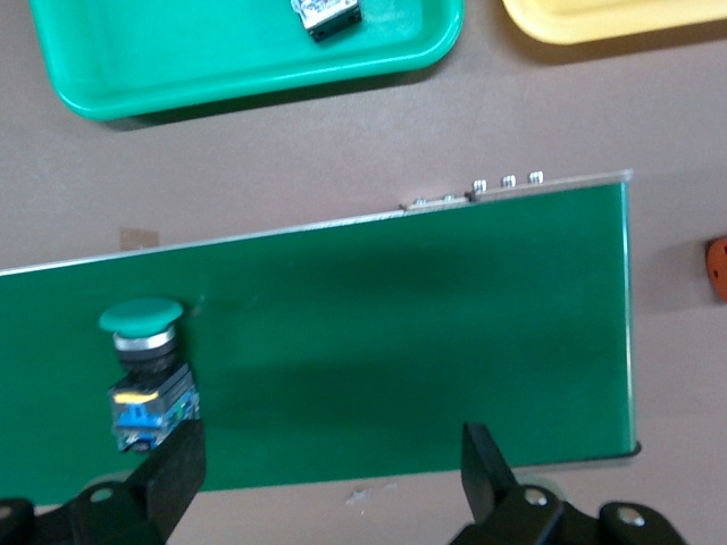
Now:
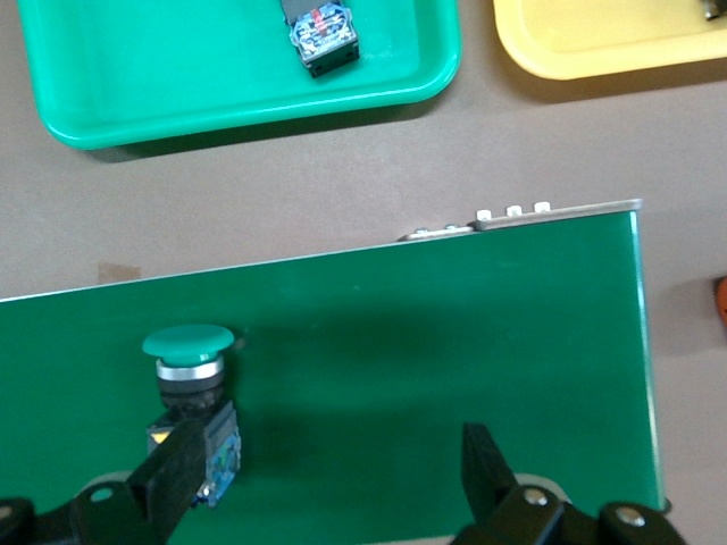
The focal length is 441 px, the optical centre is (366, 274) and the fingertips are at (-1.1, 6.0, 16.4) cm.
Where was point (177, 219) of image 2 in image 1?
[190, 186]
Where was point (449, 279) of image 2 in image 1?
[443, 248]
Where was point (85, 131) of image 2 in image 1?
[97, 101]
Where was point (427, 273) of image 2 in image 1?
[423, 242]
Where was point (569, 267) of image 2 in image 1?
[559, 236]
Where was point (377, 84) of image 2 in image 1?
[380, 49]
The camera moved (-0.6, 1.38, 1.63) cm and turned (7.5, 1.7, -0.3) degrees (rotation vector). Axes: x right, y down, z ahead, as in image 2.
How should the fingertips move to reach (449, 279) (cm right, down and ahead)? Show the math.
Same point in image 1: (443, 248)
Lens distortion: small
Corrected for the turn = (443, 248) rotated by (-7.5, -1.7, 0.3) degrees = (430, 306)
Disparity in y = 306 - 279 = 27 px
Pixels from centre = 306 - 274 = 32 px
Depth = (focal length * move down - pixels from centre * move ahead) / disparity = (441 * 1.38 - 32 * 1.63) / 27 = (608.58 - 52.16) / 27 = 556.42 / 27 = 20.6 cm
Right of the camera = (x - centre x) * depth / focal length = (449 - 366) * 20.6 / 441 = 3.9 cm
Down from the camera = (y - centre y) * depth / focal length = (279 - 274) * 20.6 / 441 = 0.2 cm
Offset = (right, down, depth) - fingertips = (3.9, 0.2, 20.6) - (-1.1, 6.0, 16.4) = (5.0, -5.8, 4.2) cm
Would the fingertips close on that exact spot? no
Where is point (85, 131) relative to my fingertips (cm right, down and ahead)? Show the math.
Same point in image 1: (97, 101)
Lens distortion: small
Corrected for the turn = (97, 101) rotated by (-7.5, -1.7, 0.3) degrees = (91, 161)
Disparity in y = 161 - 131 = 30 px
Pixels from centre = 161 - 274 = -113 px
Depth = (focal length * move down - pixels from centre * move ahead) / disparity = (441 * 1.38 - (-113) * 1.63) / 30 = (608.58 - (-184.19)) / 30 = 792.77 / 30 = 26.4 cm
Right of the camera: about -17.0 cm
Down from the camera: about -8.7 cm
Offset = (right, down, depth) - fingertips = (-17.0, -8.7, 26.4) - (-1.1, 6.0, 16.4) = (-15.9, -14.7, 10.0) cm
Would the fingertips close on that exact spot? no
